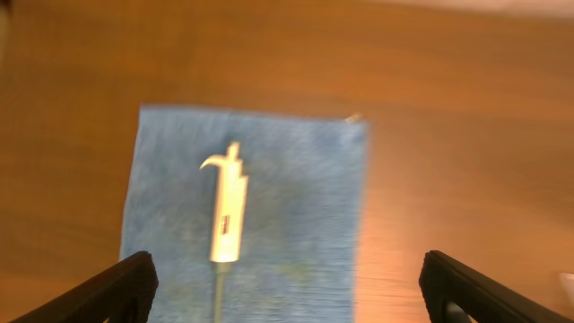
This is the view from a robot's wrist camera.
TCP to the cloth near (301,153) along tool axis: 27.3cm.
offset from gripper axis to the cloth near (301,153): Right: 0.9cm / down: 8.4cm.
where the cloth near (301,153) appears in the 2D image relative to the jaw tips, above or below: Above.
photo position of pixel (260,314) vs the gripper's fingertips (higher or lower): Lower.
